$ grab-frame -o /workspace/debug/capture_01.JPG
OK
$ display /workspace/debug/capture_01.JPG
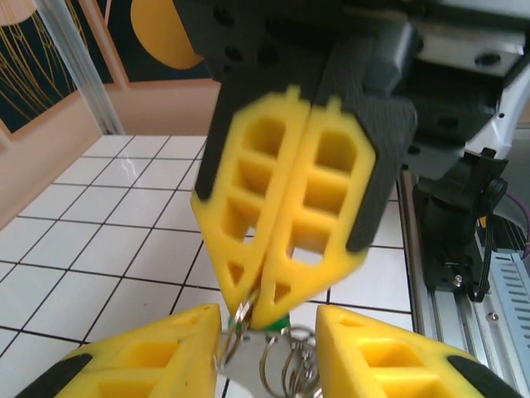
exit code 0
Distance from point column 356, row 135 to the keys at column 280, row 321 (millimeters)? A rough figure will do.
57 millimetres.

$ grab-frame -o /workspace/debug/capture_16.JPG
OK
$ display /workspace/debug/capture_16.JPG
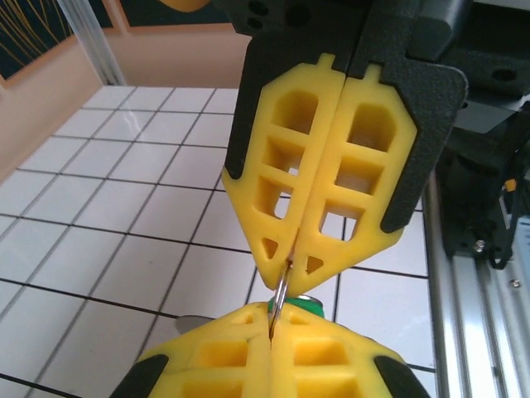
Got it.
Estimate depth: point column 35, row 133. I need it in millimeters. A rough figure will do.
660 millimetres.

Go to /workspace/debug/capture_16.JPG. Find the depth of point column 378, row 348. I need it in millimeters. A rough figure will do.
67 millimetres.

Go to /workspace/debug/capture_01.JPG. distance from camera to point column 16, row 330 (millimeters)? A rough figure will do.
438 millimetres.

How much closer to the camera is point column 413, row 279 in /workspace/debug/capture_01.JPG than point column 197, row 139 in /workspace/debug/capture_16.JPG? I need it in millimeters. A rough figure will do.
176 millimetres.

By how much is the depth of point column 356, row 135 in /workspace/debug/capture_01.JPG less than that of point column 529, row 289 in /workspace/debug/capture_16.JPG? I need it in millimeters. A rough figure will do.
266 millimetres.

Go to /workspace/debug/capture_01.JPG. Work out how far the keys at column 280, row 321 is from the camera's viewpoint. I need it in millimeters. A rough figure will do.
96 millimetres.

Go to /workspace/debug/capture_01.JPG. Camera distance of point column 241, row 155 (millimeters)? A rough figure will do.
90 millimetres.

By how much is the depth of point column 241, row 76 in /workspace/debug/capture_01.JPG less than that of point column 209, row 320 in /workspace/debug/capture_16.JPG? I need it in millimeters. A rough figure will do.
279 millimetres.

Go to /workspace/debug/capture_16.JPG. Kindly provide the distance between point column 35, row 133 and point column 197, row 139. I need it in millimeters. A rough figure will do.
348 millimetres.

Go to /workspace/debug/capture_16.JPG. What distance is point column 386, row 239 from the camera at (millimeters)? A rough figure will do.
83 millimetres.

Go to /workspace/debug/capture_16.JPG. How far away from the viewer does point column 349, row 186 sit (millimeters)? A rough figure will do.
95 millimetres.

